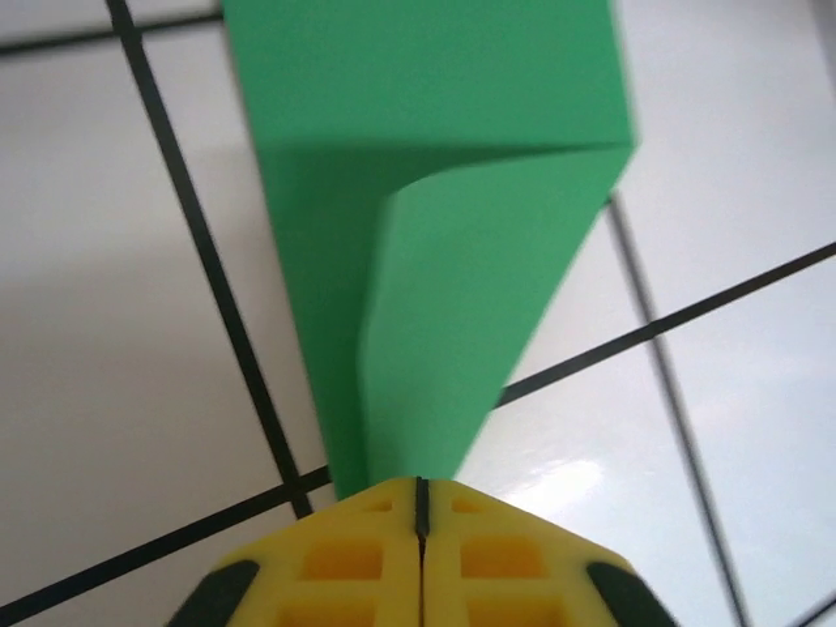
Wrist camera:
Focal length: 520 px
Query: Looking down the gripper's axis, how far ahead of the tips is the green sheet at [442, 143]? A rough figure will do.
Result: Around 6 cm.
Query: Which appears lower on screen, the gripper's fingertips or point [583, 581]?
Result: Point [583, 581].
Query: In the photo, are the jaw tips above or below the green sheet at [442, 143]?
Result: Below.
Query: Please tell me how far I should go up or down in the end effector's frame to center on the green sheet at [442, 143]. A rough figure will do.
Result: 5 cm up.
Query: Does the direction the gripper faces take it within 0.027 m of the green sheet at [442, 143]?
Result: No.
